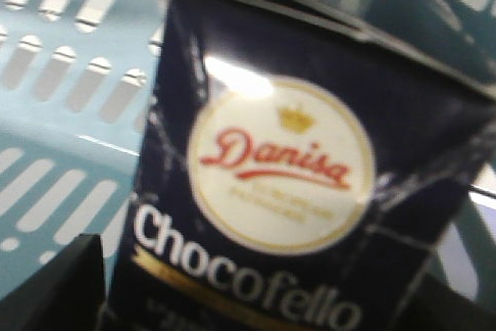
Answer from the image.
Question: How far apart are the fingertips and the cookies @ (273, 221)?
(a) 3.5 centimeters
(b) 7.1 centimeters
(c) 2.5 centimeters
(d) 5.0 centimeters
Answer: d

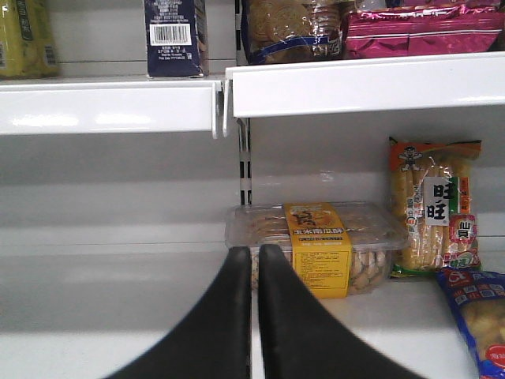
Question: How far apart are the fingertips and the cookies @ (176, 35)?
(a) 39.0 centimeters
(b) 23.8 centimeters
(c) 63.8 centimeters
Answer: b

